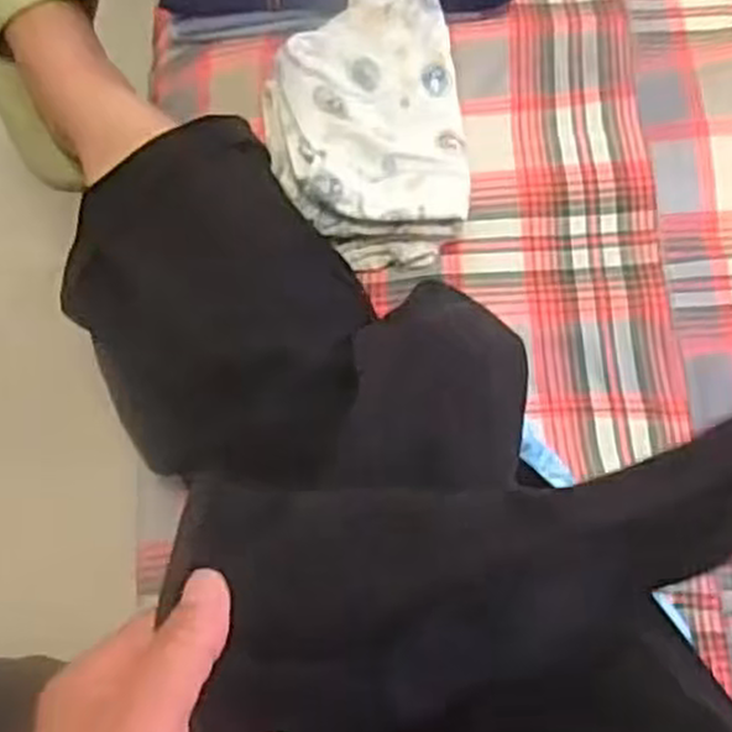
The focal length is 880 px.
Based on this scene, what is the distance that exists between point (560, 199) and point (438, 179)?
7.9 cm

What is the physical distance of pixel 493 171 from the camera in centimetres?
55.0

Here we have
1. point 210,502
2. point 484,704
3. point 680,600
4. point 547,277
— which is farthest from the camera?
point 547,277

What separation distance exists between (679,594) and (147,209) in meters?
0.36

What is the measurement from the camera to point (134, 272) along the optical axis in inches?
19.43

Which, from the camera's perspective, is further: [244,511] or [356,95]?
[356,95]

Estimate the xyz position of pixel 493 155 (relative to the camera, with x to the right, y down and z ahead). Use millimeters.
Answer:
(82, -134, 555)

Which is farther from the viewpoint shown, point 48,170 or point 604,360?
point 48,170

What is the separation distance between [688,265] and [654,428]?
10.7 cm

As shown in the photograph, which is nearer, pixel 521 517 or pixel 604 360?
pixel 521 517

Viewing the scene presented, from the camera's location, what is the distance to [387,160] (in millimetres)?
536

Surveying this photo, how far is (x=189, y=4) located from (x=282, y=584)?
443 millimetres

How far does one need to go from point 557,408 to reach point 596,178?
0.493 feet

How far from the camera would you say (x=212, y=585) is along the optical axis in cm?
29.4

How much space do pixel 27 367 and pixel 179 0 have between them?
0.62 m

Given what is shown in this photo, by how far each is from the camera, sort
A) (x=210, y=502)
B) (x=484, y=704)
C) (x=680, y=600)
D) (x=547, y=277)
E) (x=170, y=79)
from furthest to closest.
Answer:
1. (x=170, y=79)
2. (x=547, y=277)
3. (x=680, y=600)
4. (x=484, y=704)
5. (x=210, y=502)

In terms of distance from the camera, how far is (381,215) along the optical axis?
1.649 feet

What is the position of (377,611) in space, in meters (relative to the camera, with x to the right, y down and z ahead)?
(0.005, 0.098, 0.355)

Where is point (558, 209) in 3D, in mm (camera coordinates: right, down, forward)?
(119, -97, 538)

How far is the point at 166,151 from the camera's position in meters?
0.53

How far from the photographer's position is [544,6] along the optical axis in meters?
0.59

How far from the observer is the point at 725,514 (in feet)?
1.26

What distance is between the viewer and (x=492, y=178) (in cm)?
54.8
